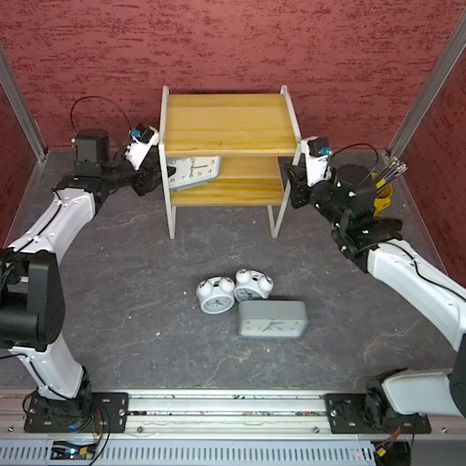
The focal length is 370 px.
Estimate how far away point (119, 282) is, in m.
0.944
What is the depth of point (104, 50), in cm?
99.2
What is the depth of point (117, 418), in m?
0.746
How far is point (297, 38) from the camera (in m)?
0.958
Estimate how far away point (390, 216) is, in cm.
105.9
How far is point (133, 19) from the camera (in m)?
0.922
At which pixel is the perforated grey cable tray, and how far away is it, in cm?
(356, 451), 72.0 cm
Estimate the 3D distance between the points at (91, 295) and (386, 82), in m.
1.003
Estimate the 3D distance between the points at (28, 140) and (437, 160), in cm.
124.5
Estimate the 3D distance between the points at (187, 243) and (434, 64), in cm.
83.9
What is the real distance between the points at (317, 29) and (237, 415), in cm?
91.8
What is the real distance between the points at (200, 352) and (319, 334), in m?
0.282
